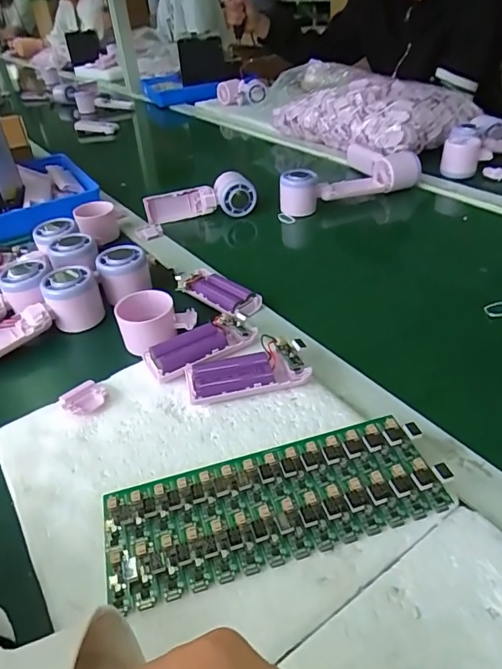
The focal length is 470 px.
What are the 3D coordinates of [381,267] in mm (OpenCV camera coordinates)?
(225, -115, 814)

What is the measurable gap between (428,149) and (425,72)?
1.651 ft

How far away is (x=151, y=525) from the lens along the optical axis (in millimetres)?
311

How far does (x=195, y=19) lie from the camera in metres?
1.781

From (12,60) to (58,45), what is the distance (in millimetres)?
243

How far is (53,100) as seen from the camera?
1.498 meters

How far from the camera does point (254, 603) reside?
0.274 metres

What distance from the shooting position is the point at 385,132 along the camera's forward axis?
793mm

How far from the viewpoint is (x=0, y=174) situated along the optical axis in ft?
2.279

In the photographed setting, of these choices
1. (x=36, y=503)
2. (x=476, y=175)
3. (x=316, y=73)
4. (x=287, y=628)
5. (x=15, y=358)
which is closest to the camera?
(x=287, y=628)

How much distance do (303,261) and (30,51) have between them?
6.192 feet

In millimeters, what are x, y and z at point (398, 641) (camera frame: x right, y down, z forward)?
(79, 164, 253)

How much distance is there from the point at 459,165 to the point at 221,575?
2.393 ft

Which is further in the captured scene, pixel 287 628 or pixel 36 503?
pixel 36 503

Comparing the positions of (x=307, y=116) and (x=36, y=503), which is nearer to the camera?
(x=36, y=503)

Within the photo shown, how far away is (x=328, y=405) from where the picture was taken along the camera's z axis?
0.390m

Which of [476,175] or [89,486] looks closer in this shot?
[89,486]

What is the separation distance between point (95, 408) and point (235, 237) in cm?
41.9

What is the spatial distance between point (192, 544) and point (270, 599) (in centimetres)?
5.6

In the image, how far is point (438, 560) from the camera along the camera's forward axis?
0.285 m

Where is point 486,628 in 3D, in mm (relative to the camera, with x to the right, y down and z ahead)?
(127, 158, 255)

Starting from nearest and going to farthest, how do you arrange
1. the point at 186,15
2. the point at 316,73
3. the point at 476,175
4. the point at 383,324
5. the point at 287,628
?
the point at 287,628, the point at 476,175, the point at 383,324, the point at 316,73, the point at 186,15

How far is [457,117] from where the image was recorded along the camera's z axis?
33.22 inches
